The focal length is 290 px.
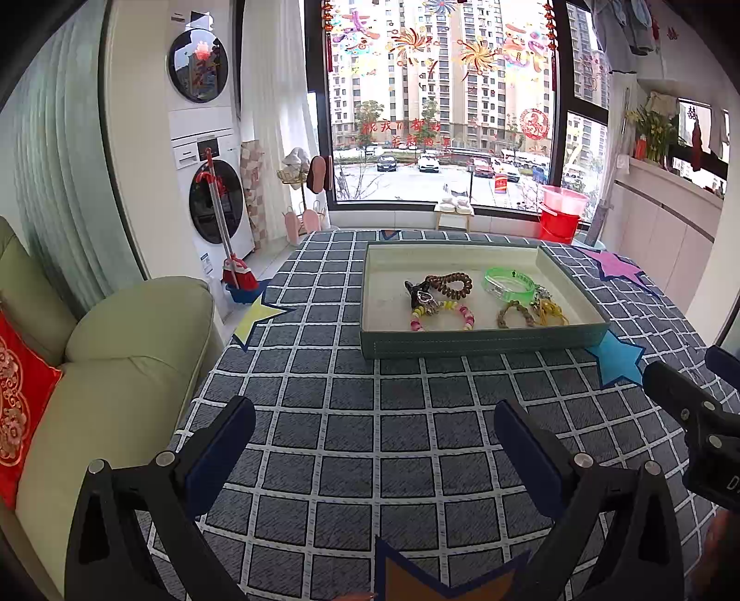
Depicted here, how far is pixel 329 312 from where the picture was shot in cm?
33.7

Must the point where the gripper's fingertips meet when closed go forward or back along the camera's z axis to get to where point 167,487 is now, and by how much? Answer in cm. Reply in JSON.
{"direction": "back", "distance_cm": 8.1}

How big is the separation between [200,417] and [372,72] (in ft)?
7.09

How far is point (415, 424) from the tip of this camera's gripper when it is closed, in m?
0.10

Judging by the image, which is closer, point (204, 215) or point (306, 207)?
point (204, 215)

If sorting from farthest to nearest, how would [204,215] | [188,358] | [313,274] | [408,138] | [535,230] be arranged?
[535,230] > [408,138] > [204,215] > [188,358] > [313,274]

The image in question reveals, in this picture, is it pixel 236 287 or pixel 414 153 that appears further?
pixel 414 153

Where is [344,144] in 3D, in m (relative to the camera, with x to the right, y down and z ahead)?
(-0.211, -1.259, 1.809)

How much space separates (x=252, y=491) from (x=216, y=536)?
48 millimetres

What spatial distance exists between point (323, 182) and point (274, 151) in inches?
17.47

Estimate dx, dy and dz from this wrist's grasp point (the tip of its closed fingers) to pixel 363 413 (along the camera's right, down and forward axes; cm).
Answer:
(-0.8, 4.5, 9.5)

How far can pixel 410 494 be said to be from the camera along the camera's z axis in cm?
16.7

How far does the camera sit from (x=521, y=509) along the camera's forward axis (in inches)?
5.75

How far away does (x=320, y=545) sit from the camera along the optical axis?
0.14 meters

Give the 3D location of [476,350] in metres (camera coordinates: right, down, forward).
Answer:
(0.101, 0.033, 0.266)

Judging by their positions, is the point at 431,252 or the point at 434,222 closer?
the point at 431,252

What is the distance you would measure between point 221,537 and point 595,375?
14.54 inches

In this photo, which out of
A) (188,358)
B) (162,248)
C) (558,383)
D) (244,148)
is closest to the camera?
(558,383)

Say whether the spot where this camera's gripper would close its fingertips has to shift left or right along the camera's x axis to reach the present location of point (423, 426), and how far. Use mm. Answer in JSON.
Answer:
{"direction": "right", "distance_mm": 40}

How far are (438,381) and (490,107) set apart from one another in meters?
2.11

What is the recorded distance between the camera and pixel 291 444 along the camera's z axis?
20.1 cm

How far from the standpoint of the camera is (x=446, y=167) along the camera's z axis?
1.84 metres

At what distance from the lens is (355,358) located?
277 millimetres

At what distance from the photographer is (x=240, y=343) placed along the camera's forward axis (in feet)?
0.98

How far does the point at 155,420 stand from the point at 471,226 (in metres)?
2.14

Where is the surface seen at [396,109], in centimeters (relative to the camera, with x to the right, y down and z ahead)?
(16.2, -144.0, 160.9)

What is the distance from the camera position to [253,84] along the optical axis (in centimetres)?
135.9
